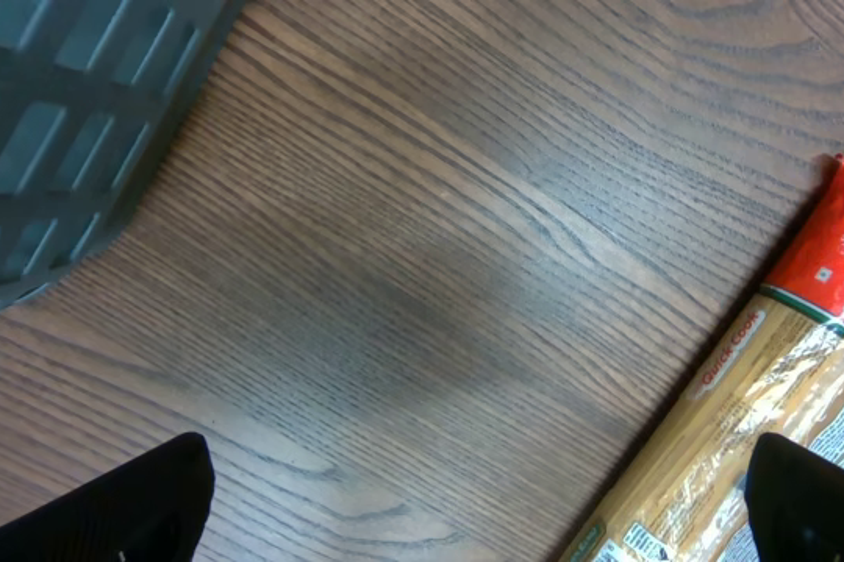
1. After a 0.3 metres push forward along its pointing axis, is the end effector still shy of the pasta package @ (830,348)? True or false?
false
2. Say whether the arm needs to shift left or right to align with the pasta package.
right
